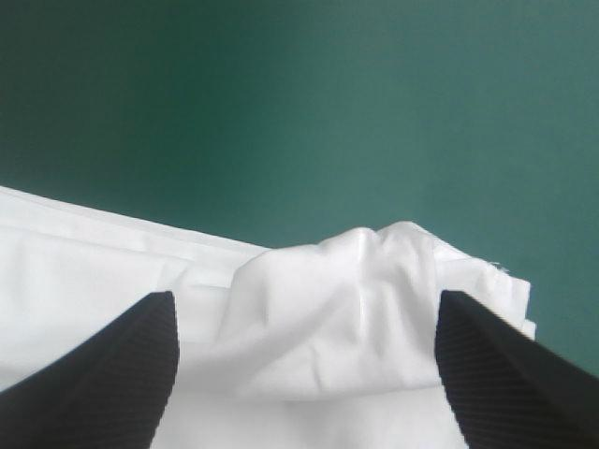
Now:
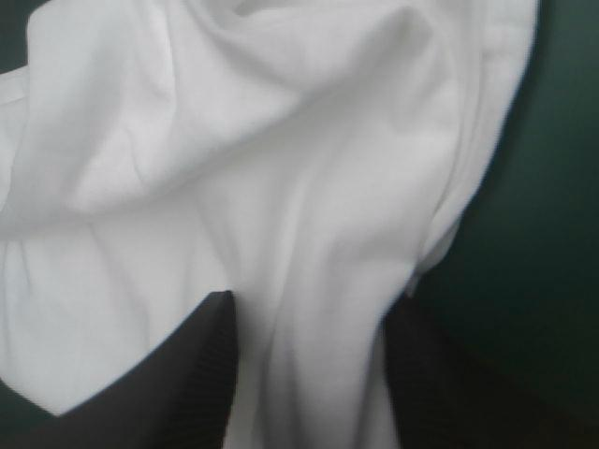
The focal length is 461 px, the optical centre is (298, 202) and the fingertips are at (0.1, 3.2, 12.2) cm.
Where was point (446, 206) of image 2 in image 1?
out of view
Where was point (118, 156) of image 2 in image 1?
[298, 364]
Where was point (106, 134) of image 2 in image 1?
[294, 346]
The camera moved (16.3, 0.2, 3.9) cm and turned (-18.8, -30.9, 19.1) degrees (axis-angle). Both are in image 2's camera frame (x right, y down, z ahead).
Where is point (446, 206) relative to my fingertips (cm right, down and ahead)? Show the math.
Match in image 1: out of view, so can't triangulate
Depth by eye ≈ 11.0 cm
Right of the camera = (x − centre x) × depth / focal length = (446 − 298) × 11.0 / 461 = 3.5 cm
Down from the camera = (y − centre y) × depth / focal length = (206 − 202) × 11.0 / 461 = 0.1 cm
From the fingertips = (right, down, depth) − fingertips = (3.5, 0.1, 11.0) − (0.1, 3.2, 12.2) = (3.4, -3.1, -1.2) cm
If I closed now, would that point be between the fingertips? no
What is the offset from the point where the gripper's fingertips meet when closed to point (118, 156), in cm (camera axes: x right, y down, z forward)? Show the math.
Match in image 1: (298, 364)
Lens distortion: small
Corrected for the turn = (298, 364) rotated by (18.8, 30.9, -19.1) degrees = (600, 164)
Disparity in x = 600 − 118 = 482 px
Pixels from centre = 600 − 298 = 302 px
Depth = (focal length × move right − pixels from centre × move ahead) / disparity = (461 × 16.3 − 302 × 3.9) / 482 = (7514.3 − 1177.8) / 482 = 6336.5 / 482 = 13.1 cm
Right of the camera = (x − centre x) × depth / focal length = (118 − 298) × 13.1 / 461 = -5.1 cm
Down from the camera = (y − centre y) × depth / focal length = (156 − 202) × 13.1 / 461 = -1.3 cm
From the fingertips = (right, down, depth) − fingertips = (-5.1, -1.3, 13.1) − (0.1, 3.2, 12.2) = (-5.2, -4.5, 0.9) cm
If I closed now, would that point be between the fingertips? no
